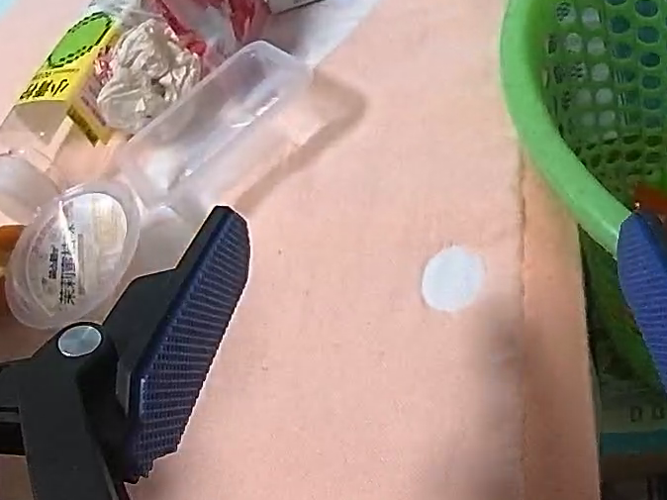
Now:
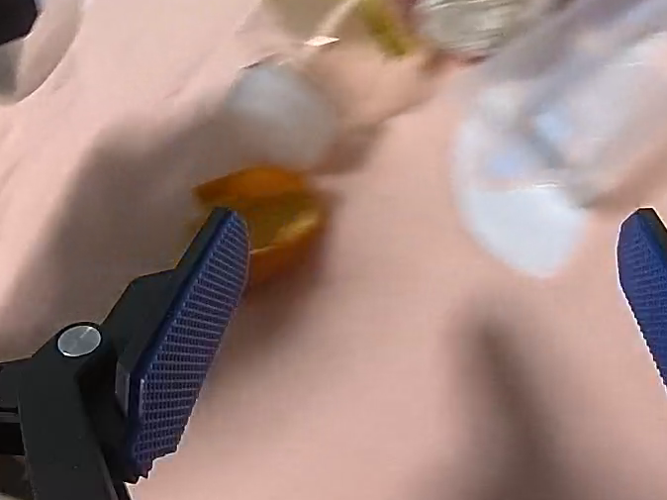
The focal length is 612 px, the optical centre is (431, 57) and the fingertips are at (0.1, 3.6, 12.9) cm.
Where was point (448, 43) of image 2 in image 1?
[118, 125]
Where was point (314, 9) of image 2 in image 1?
[43, 112]
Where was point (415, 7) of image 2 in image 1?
[96, 103]
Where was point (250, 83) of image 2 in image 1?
out of view
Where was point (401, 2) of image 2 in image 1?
[88, 100]
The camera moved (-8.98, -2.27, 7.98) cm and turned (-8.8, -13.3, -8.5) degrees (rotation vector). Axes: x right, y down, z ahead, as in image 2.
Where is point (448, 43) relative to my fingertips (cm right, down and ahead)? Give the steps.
Match in image 1: (118, 125)
Lens distortion: too large to triangulate
Depth by eye ≈ 20.9 cm
Right of the camera = (x - centre x) × depth / focal length = (448 - 431) × 20.9 / 612 = 0.6 cm
Down from the camera = (y - centre y) × depth / focal length = (43 - 57) × 20.9 / 612 = -0.5 cm
Offset = (right, down, depth) - fingertips = (0.6, -0.5, 20.9) - (0.1, 3.6, 12.9) = (0.5, -4.1, 8.0) cm
Between the fingers? no
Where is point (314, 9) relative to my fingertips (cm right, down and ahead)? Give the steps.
Match in image 1: (43, 112)
Lens distortion: too large to triangulate
Depth by eye ≈ 22.3 cm
Right of the camera = (x - centre x) × depth / focal length = (314 - 431) × 22.3 / 612 = -4.3 cm
Down from the camera = (y - centre y) × depth / focal length = (9 - 57) × 22.3 / 612 = -1.7 cm
Offset = (right, down, depth) - fingertips = (-4.3, -1.7, 22.3) - (0.1, 3.6, 12.9) = (-4.4, -5.3, 9.4) cm
Between the fingers? no
